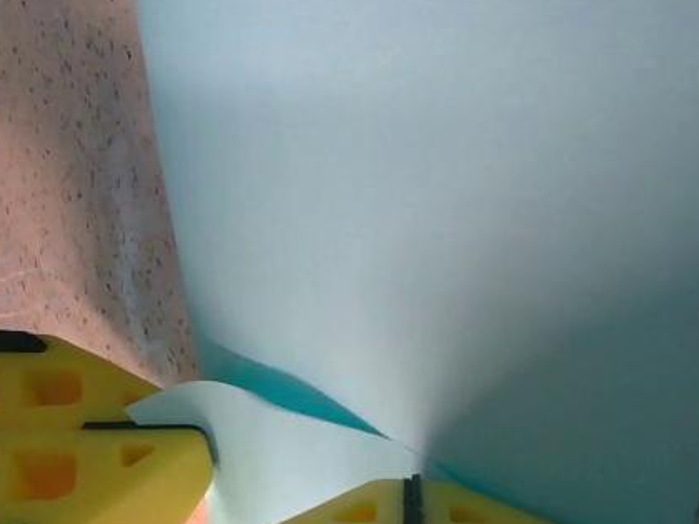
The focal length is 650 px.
* **point <631, 110> depth estimate (inches):** 2
* **measured depth of the paper at <471, 152> (inches):** 3
* **sensor-to-point <67, 276> distance (inches):** 8
* **distance from camera to point <300, 50> (inches):** 4
